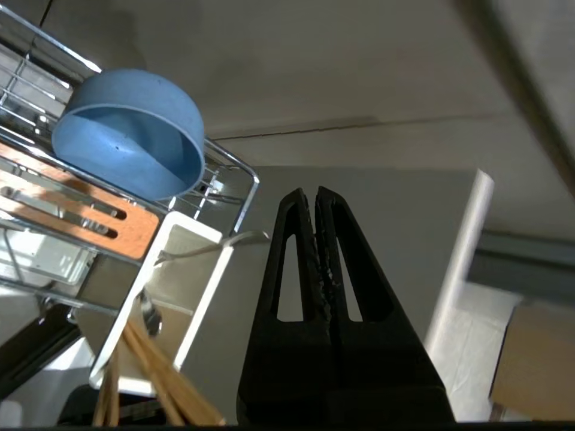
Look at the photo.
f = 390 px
Q1. Find the real distance, not the image one, between the spot at pixel column 167, row 375 and the pale-blue bowl at column 131, row 144.
[1] 1005 millimeters
[2] 461 millimeters
[3] 212 millimeters
[4] 97 millimeters
A1. [3]

Q2. Estimate how far the chopsticks at column 160, row 383 lies from the spoon at column 206, row 250 in the physical scene.
[1] 820 millimeters
[2] 133 millimeters
[3] 243 millimeters
[4] 447 millimeters
A2. [2]

Q3. how much further is the pale-blue bowl at column 131, row 144 than the spot at pixel column 79, row 189 from the cam
[1] 49 millimeters
[2] 29 millimeters
A3. [1]

Q4. What depth does the camera see the chopsticks at column 160, row 383 at?
[1] 1297 millimeters
[2] 181 millimeters
[3] 349 millimeters
[4] 673 millimeters
A4. [3]

